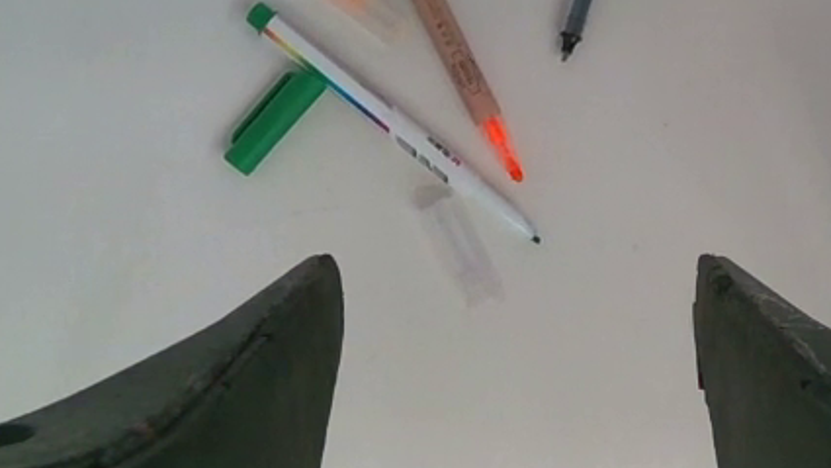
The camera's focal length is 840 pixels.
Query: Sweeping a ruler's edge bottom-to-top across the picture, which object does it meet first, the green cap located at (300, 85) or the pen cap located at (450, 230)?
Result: the pen cap
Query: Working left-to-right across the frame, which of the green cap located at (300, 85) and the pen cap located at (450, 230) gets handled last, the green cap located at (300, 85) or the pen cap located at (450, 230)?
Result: the pen cap
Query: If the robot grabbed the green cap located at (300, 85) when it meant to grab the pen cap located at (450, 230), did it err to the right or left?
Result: left
